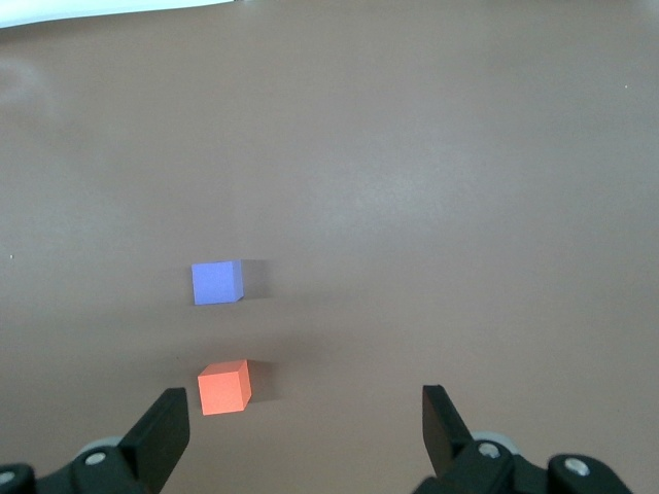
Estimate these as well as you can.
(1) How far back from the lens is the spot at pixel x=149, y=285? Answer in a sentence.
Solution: Along the camera's viewing axis, the spot at pixel x=149, y=285 is 64.3 centimetres out.
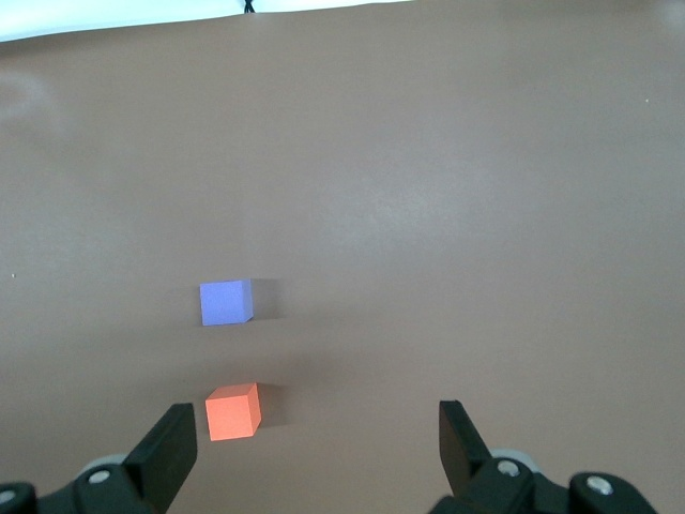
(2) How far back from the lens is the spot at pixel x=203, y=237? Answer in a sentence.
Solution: Along the camera's viewing axis, the spot at pixel x=203, y=237 is 64.2 centimetres out.
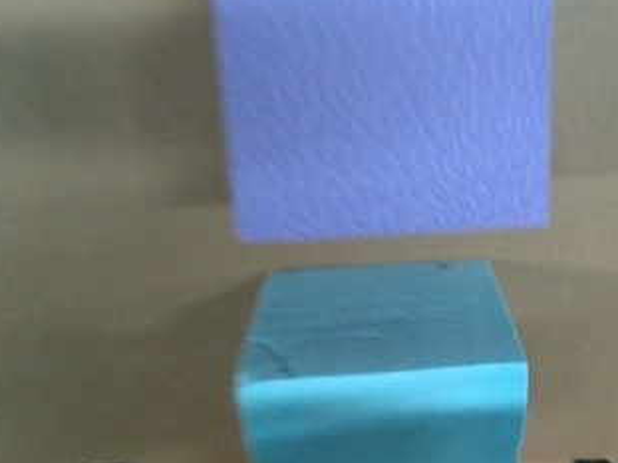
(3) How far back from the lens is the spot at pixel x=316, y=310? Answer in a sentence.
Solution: Along the camera's viewing axis, the spot at pixel x=316, y=310 is 17.8 centimetres out.
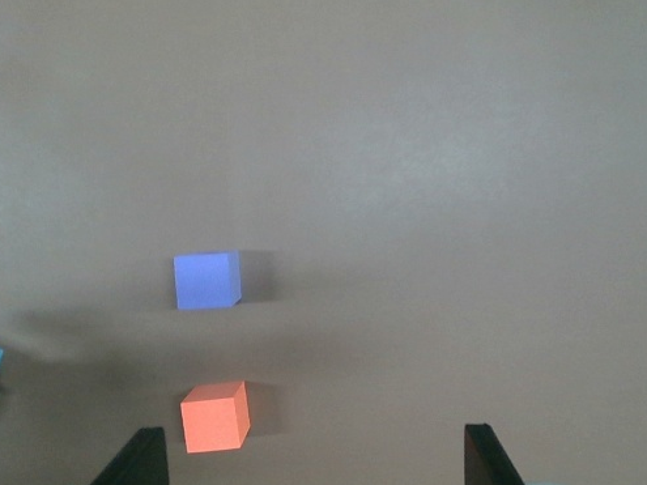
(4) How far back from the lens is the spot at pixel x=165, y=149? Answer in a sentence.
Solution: Along the camera's viewing axis, the spot at pixel x=165, y=149 is 61.4 centimetres out.
